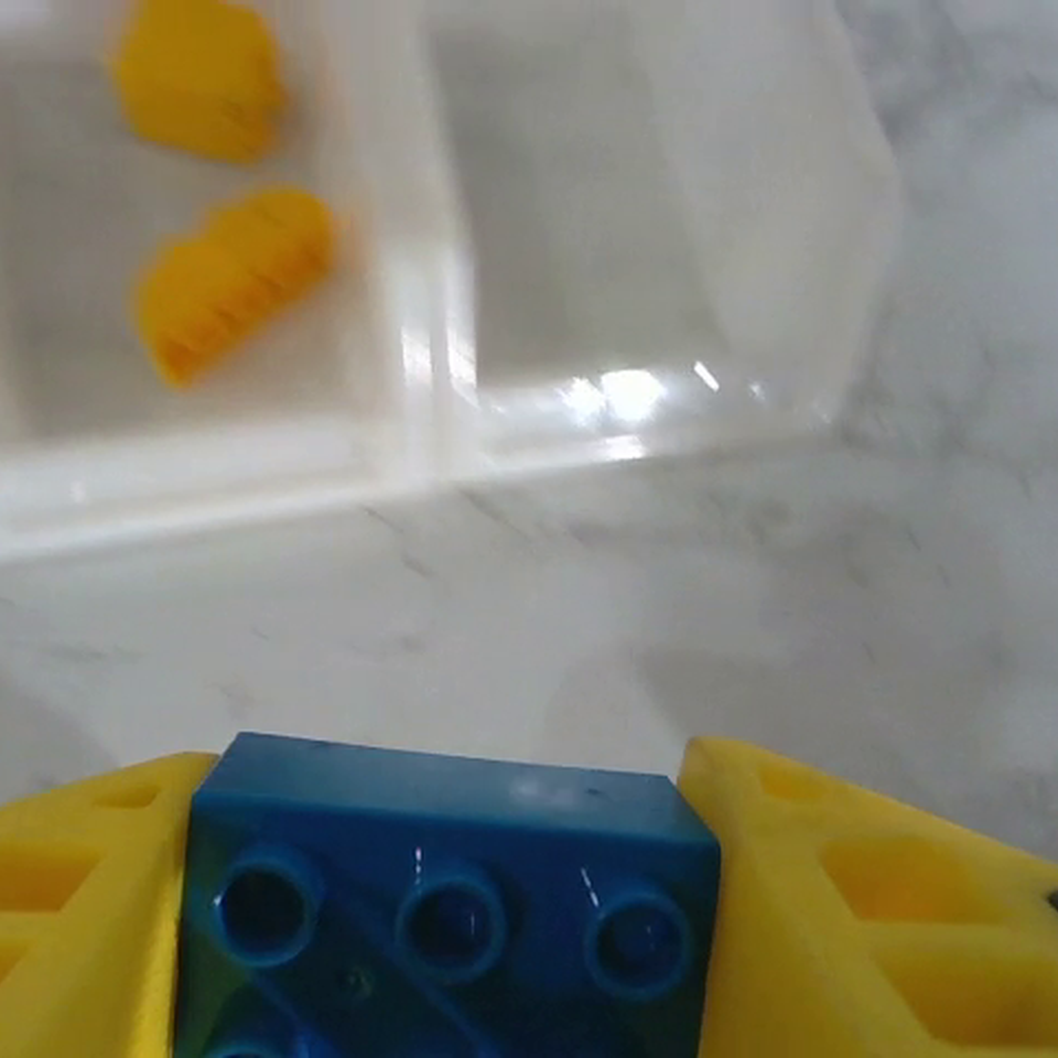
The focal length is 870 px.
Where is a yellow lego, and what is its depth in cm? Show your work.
Pixel: (197, 65)
Endpoints: (113, 80), (281, 80)
Size in pixels = 281 - 113 = 168 px
True size: about 4.8 cm
Depth = focal length * true size / size in pixels = 870 * 4.8 / 168 = 24.9 cm
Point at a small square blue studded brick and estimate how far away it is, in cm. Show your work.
Pixel: (397, 904)
Endpoints: (185, 894), (713, 925)
Size in pixels = sqrt((713 - 185)^2 + (925 - 894)^2) = 529 px
True size: about 4.7 cm
Depth = focal length * true size / size in pixels = 870 * 4.7 / 529 = 7.7 cm
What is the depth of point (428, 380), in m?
0.21
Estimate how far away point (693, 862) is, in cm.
7.6
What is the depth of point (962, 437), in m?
0.28
